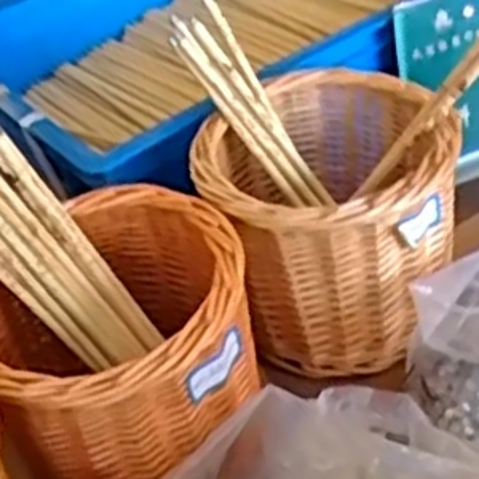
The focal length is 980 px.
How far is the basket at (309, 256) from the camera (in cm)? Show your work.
Endpoints: (320, 69), (320, 380)
True span: about 21.2 cm
Span in the image = 380 - 69 = 311 px
Depth = focal length * true span / span in the image = 980 * 21.2 / 311 = 66.8 cm
